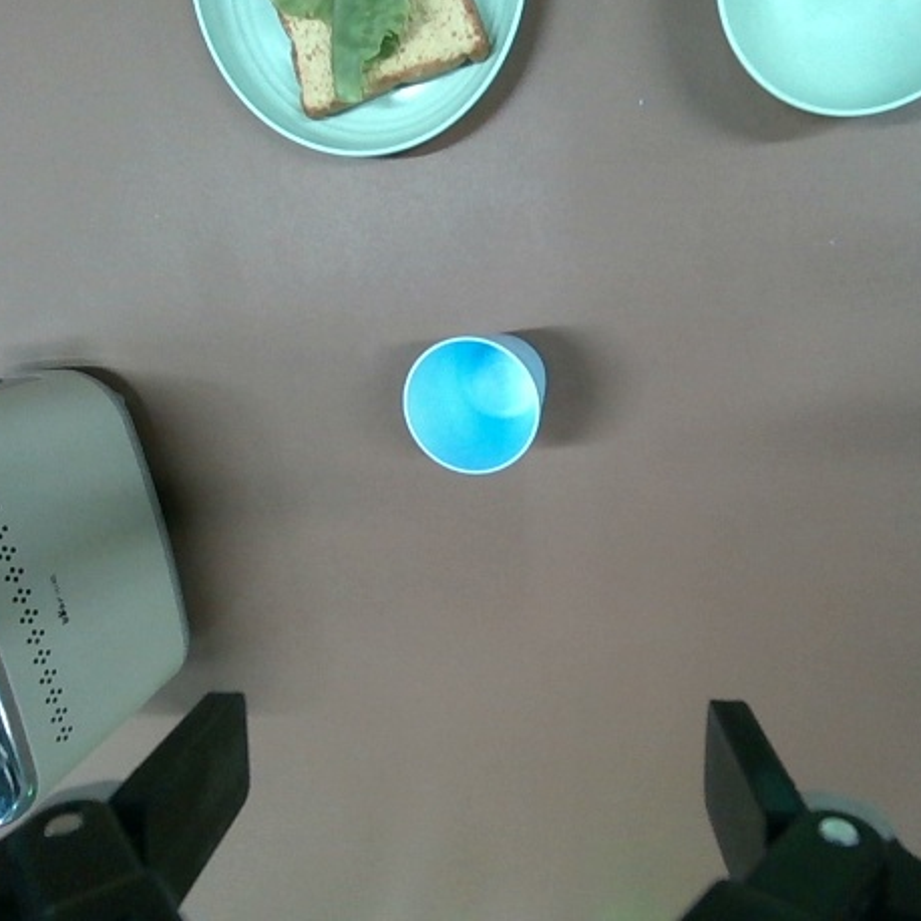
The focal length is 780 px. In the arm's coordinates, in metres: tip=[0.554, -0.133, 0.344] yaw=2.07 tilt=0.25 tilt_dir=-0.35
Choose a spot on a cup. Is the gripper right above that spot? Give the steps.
Cup: at (473, 389)
Where the gripper would land: (612, 408)
Error right in the picture ≈ -0.090 m
Error up in the picture ≈ 0.013 m
Picture right, in the arm's axes = (cos(yaw), sin(yaw)) = (cos(2.07), sin(2.07)) = (-0.479, 0.878)
Picture up, in the arm's axes = (-sin(yaw), cos(yaw)) = (-0.878, -0.479)
Move = error right × picture right + error up × picture up = -0.090 × (-0.479, 0.878) + 0.013 × (-0.878, -0.479) = (0.032, -0.085) m
New position = tip + move = (0.554, -0.133) + (0.032, -0.085) = (0.586, -0.218) m
Length of the move = √(0.032² + (-0.085)²) = 0.091 m
Lined up (within 0.02 m)? 0.091 ≥ 0.02, so no
